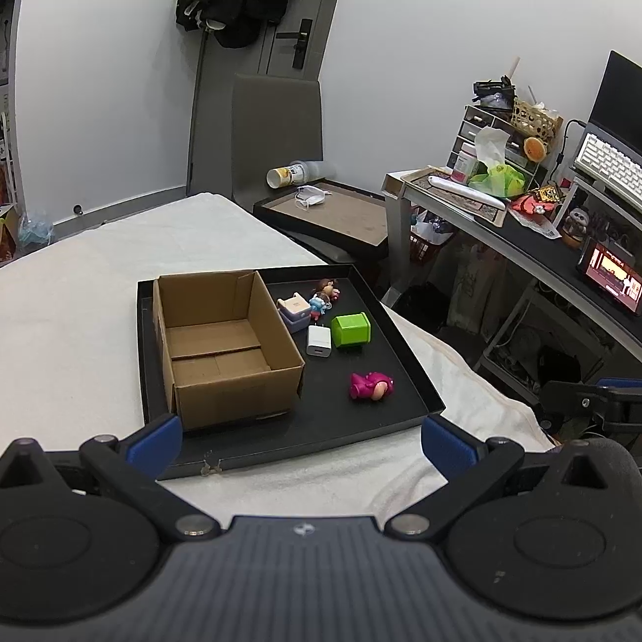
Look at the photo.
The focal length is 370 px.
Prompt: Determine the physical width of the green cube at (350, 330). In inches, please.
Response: 2.6

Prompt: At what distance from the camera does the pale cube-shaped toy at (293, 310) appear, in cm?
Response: 57.9

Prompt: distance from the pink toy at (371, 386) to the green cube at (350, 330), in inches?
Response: 4.0

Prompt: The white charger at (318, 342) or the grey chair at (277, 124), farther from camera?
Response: grey chair

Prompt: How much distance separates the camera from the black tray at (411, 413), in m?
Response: 0.534

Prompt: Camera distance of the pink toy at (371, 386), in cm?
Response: 52.1

